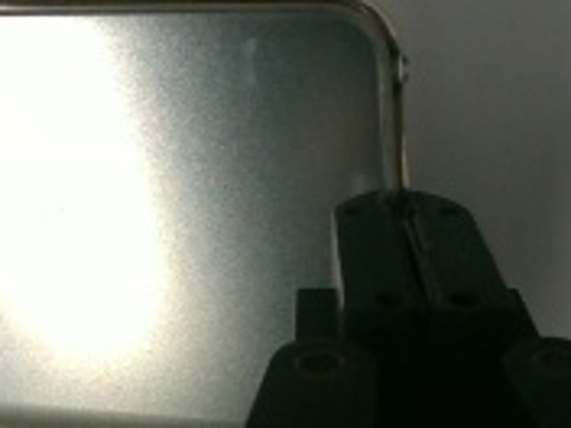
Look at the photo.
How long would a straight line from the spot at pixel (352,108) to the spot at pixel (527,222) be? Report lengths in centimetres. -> About 5.2 centimetres apart.
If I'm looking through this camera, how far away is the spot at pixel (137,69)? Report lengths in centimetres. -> Approximately 12.9 centimetres.
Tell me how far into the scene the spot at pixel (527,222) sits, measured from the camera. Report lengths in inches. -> Somewhere near 5.7 inches.
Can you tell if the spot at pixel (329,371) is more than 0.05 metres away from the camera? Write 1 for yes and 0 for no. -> 1
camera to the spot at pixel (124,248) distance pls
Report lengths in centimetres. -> That's 13.6 centimetres.
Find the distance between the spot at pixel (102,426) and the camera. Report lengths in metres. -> Its depth is about 0.144 metres.
